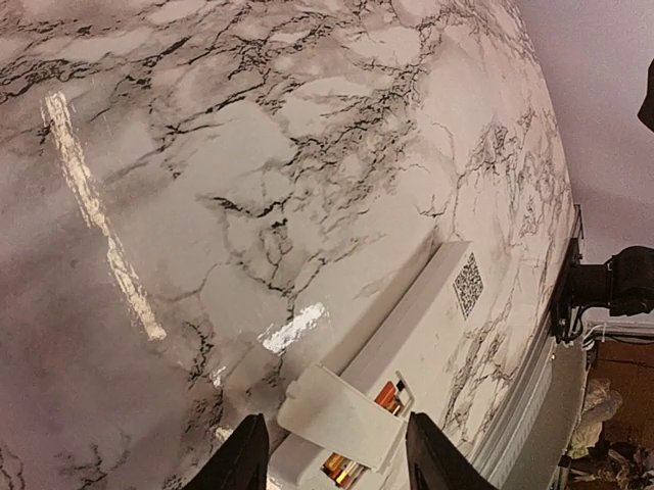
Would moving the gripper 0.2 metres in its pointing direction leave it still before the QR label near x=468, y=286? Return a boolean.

False

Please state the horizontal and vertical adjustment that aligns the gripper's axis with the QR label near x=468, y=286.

Right 0.070 metres; up 0.000 metres

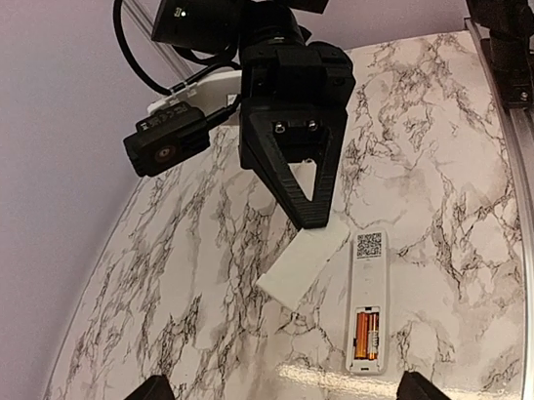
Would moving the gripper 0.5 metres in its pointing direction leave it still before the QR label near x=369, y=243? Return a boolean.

False

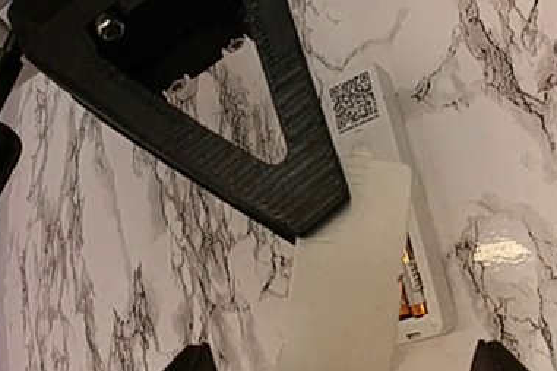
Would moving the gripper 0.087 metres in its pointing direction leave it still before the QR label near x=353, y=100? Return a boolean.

True

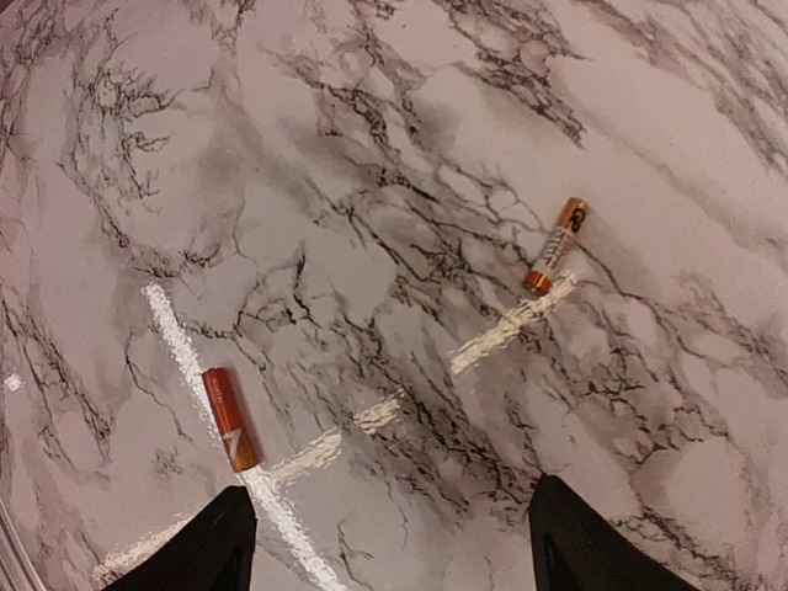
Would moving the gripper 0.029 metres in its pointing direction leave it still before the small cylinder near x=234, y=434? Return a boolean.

True

